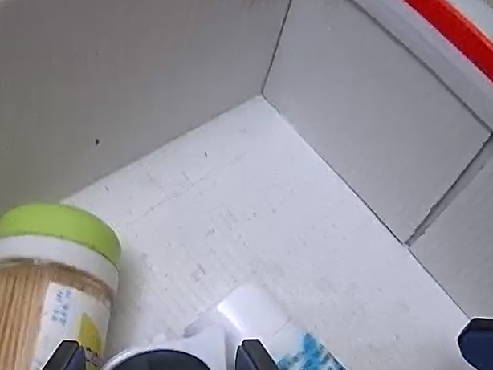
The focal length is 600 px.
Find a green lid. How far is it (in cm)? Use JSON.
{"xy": [43, 217], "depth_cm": 19.0}
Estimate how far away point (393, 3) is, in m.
0.19
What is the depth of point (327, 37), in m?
0.23
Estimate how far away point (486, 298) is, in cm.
22.0
